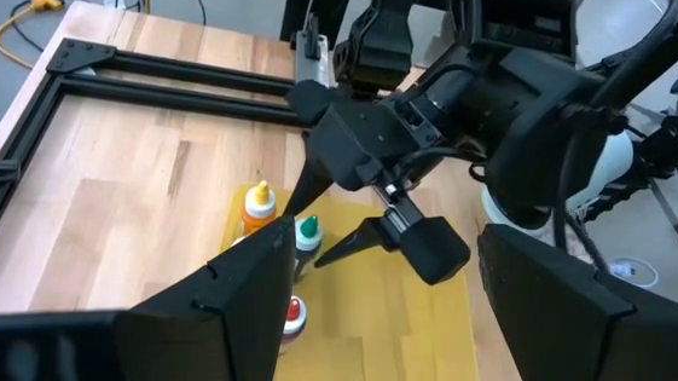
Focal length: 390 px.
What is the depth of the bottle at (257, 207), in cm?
36.5
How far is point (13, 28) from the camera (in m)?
1.542
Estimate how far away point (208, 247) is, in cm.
42.0
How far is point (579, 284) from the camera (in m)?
0.069
